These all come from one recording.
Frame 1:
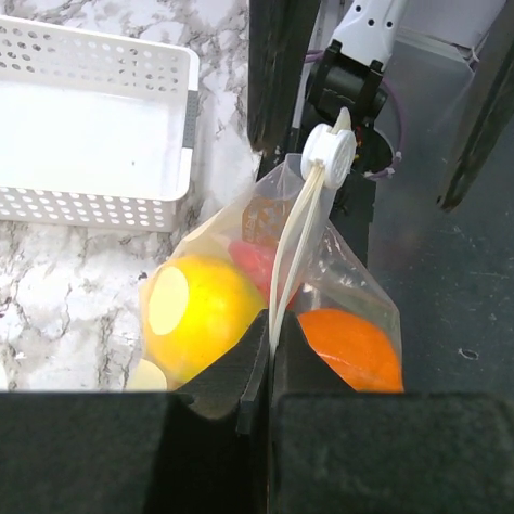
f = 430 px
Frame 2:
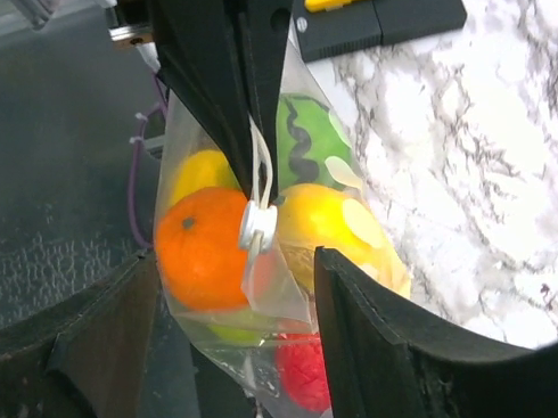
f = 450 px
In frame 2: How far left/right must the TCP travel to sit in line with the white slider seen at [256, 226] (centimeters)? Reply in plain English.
0.7 cm to the right, more or less.
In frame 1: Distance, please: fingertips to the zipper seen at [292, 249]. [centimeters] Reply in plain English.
The zipper seen at [292, 249] is 3.4 cm away.
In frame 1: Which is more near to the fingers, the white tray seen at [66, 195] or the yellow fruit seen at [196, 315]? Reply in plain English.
The yellow fruit — that one's closer.
